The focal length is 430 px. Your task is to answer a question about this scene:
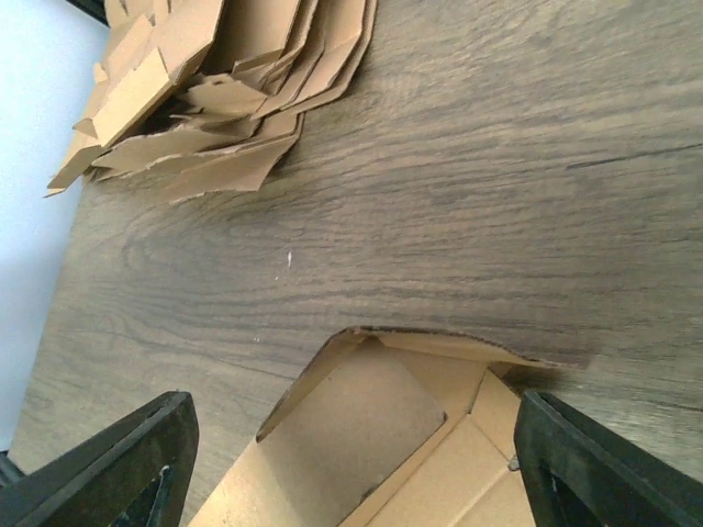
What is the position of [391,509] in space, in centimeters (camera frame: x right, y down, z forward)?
(2.1, 12.5, 21.6)

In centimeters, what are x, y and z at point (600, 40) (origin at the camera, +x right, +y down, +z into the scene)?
(12.3, -11.0, 20.8)

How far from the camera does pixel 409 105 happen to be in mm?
277

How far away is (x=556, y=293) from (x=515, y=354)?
0.036 m

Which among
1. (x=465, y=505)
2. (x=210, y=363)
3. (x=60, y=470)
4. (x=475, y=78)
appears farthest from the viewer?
(x=210, y=363)

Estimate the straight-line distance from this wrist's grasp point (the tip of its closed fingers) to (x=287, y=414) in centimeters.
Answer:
2.1

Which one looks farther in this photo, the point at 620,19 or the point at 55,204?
the point at 55,204

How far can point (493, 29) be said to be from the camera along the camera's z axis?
249 millimetres

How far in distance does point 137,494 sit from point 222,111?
1.220ft

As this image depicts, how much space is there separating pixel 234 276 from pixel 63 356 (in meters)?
0.350

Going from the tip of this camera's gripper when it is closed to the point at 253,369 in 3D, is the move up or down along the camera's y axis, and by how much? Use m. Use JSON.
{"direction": "down", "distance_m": 0.042}

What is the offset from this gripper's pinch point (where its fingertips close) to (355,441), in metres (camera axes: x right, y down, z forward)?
(0.000, 0.007, 0.004)

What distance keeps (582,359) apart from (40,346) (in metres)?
0.697

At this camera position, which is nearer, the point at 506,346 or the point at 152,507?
the point at 152,507

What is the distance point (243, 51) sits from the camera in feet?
1.302

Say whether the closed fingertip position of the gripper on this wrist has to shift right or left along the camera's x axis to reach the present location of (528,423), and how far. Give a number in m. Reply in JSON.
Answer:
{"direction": "right", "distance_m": 0.039}

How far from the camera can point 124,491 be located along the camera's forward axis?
72mm

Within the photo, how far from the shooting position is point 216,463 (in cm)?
30.9

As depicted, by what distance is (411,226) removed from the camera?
25.2cm

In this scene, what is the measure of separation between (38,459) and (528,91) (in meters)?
0.640

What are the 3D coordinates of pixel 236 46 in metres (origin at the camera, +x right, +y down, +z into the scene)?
(-0.108, -0.208, 0.408)

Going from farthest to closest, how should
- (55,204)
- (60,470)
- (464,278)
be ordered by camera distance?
(55,204) → (464,278) → (60,470)

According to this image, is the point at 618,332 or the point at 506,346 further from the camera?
the point at 506,346

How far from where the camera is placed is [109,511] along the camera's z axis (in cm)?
6.9

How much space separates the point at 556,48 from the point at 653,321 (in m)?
0.146

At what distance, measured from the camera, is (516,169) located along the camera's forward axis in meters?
0.220

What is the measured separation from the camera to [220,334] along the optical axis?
13.57 inches
